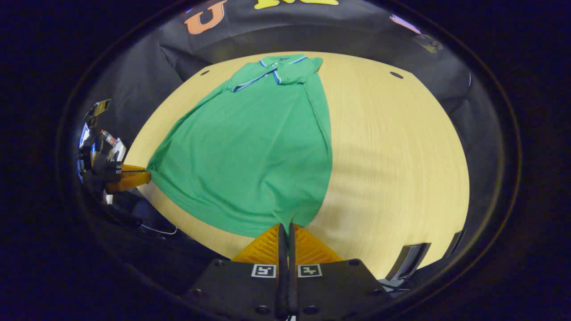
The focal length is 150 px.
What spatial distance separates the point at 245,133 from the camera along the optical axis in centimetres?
23.5

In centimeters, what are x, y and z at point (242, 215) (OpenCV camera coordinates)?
(-5.6, 7.4, 16.5)

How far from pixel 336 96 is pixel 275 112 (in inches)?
5.16

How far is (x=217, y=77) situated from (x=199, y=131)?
347 mm

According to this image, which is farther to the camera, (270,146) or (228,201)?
(270,146)

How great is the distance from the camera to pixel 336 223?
0.487 ft

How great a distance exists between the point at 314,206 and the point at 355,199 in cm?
5.3

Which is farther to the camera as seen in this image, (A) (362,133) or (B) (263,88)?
(B) (263,88)

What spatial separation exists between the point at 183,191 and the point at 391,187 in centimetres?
32.4

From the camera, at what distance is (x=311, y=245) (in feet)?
0.31

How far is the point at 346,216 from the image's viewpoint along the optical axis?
15.0 centimetres

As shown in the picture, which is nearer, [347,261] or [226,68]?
[347,261]

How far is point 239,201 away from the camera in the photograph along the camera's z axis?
0.576 ft

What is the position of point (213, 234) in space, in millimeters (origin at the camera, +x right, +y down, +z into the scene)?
(-103, 113, 161)

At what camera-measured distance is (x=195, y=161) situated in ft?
0.73

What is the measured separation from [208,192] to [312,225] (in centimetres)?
15.4

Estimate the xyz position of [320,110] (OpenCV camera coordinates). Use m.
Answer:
(0.060, -0.108, 0.232)

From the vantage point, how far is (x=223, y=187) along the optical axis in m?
0.19

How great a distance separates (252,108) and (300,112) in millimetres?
101

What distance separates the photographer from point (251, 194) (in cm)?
17.9

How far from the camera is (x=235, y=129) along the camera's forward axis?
0.24m

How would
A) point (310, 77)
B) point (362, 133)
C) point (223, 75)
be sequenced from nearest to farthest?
point (362, 133), point (310, 77), point (223, 75)

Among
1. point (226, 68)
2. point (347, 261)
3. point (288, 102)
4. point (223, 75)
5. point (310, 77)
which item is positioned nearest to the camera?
point (347, 261)
